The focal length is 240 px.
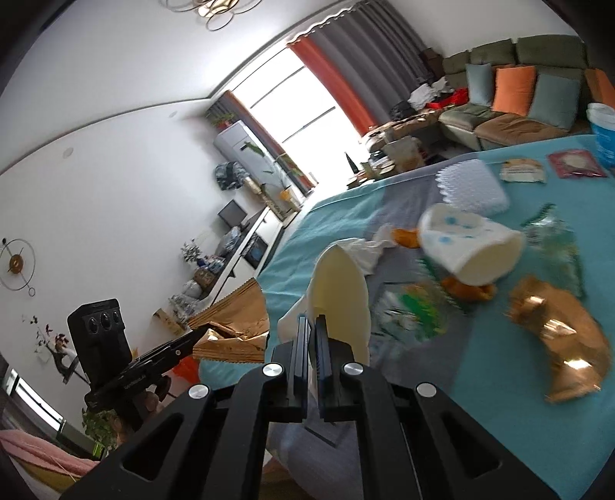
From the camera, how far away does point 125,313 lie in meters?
1.407

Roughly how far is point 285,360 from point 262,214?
293.4cm

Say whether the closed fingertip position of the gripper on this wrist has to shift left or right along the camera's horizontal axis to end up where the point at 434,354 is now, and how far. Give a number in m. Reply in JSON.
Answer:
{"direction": "right", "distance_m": 0.087}

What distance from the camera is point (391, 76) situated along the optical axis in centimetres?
237.5

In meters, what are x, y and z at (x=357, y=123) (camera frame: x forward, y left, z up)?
(2.963, -0.701, 2.099)

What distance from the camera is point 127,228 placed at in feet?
5.418

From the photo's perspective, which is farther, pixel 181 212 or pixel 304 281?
pixel 181 212

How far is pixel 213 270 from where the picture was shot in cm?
208.7

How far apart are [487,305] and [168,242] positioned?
240.0cm

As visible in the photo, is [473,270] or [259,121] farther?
[259,121]

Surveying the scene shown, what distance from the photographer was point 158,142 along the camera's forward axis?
7.188ft

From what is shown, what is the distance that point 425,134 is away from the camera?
175.4 cm

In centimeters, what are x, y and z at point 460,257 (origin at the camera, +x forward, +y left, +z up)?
(12.6, -9.4, 0.6)

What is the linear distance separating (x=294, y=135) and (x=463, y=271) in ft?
12.960

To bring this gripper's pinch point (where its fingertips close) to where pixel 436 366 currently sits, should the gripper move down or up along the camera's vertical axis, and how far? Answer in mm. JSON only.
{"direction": "down", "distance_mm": 33}

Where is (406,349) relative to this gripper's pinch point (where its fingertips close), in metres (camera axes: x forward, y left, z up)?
(0.033, -0.072, -0.027)

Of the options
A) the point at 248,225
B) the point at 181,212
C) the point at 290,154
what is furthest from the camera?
the point at 290,154

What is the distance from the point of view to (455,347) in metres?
0.134

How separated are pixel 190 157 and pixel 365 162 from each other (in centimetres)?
254.6

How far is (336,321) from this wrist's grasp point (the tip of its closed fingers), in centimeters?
1.5

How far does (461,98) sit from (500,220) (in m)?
2.291

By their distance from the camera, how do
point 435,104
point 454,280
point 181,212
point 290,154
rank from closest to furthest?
point 454,280 → point 435,104 → point 181,212 → point 290,154

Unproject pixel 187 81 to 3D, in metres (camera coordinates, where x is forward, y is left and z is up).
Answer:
(1.849, 1.440, 2.169)

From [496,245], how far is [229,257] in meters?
2.299

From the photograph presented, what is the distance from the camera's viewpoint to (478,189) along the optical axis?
0.200 m

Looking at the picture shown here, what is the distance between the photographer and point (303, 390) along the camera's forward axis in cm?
7.2
